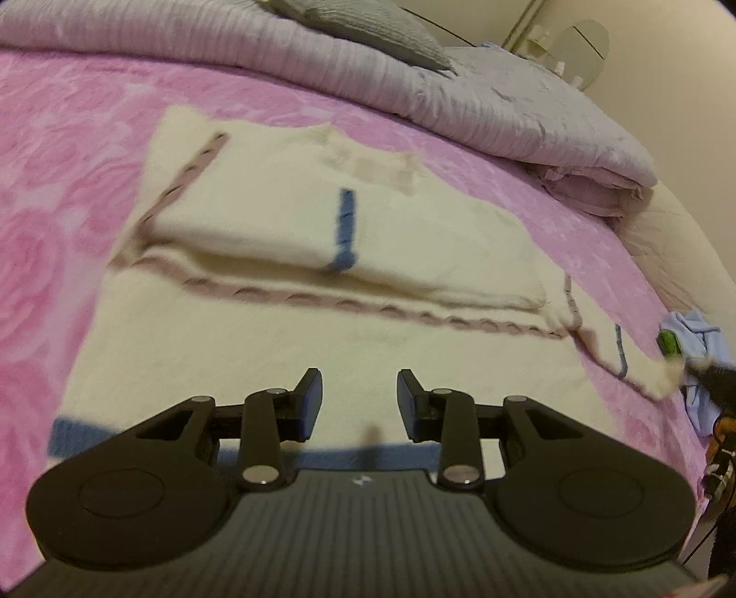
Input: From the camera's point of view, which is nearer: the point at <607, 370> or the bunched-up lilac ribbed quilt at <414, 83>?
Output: The point at <607, 370> is closer to the camera.
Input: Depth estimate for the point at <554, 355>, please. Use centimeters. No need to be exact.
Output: 30 centimeters or so.
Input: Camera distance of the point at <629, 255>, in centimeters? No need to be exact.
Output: I'd say 82 centimeters.
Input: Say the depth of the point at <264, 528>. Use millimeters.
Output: That's 46 millimeters.
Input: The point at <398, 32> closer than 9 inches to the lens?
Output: nope
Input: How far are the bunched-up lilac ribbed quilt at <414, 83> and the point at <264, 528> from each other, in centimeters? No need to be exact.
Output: Just about 66 centimeters.
